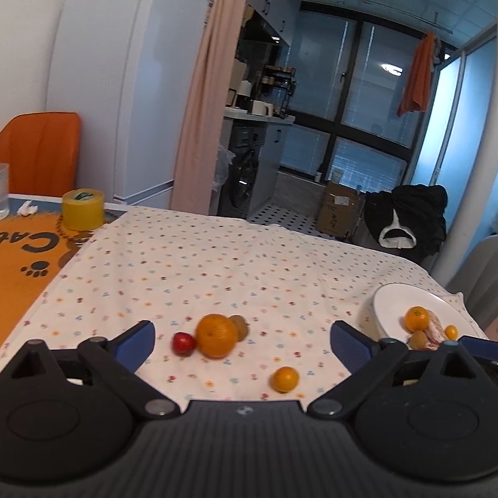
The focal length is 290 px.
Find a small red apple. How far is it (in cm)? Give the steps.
Location: (184, 343)
Edges: (171, 342), (196, 346)
Size in pixels = √((196 − 171)² + (346 − 342)²) = 25 px
Actual size ≈ 2.4 cm
Depth = focal length × actual size ÷ size in pixels = 290 × 2.4 ÷ 25 = 27.8 cm
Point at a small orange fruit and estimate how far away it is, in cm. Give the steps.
Location: (215, 331)
Edges: (196, 326), (234, 345)
Size in pixels = √((234 − 196)² + (345 − 326)²) = 42 px
Actual size ≈ 4.1 cm
Depth = focal length × actual size ÷ size in pixels = 290 × 4.1 ÷ 42 = 28.3 cm
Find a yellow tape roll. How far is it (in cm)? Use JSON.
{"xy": [84, 204], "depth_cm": 41.0}
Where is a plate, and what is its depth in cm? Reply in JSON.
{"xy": [392, 300], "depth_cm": 38.9}
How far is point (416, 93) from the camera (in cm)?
151.8
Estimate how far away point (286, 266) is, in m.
0.458
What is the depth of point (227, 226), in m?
0.546
